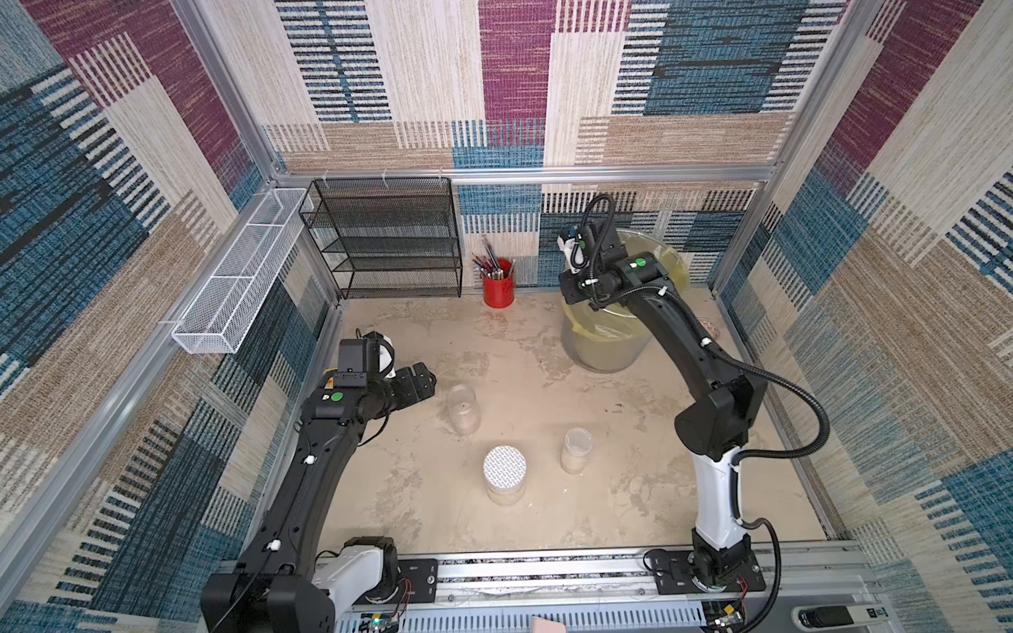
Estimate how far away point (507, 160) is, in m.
0.951
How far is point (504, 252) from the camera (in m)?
1.175
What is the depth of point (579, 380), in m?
1.030
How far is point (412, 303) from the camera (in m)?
1.199
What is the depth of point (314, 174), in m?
0.943
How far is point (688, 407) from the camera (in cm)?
55.8
